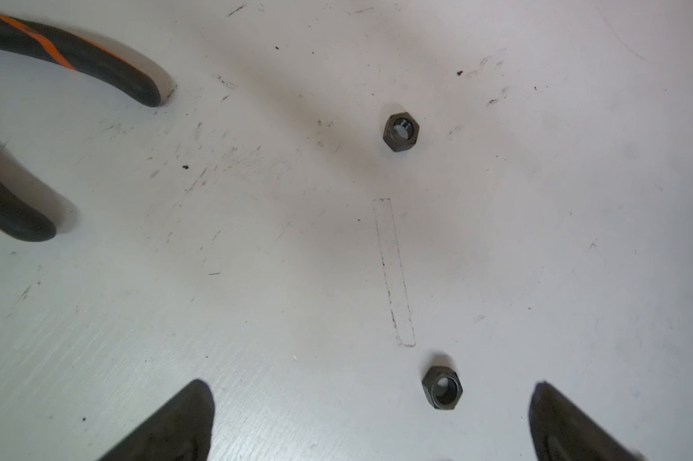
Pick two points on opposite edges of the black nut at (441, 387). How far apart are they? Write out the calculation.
Physical size ≈ 2.3 cm
Edges: (425, 393), (459, 382)
Size in pixels = √((459 - 425)² + (393 - 382)²) = 36 px
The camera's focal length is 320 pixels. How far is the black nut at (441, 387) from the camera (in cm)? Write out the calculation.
Distance = focal length × physical size / size in pixels = 320 × 2.3 / 36 = 20.4 cm
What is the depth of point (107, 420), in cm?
16.1
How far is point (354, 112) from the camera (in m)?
0.211
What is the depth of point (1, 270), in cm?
15.8
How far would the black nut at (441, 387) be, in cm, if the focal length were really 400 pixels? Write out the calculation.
Distance = focal length × physical size / size in pixels = 400 × 2.3 / 36 = 25.6 cm
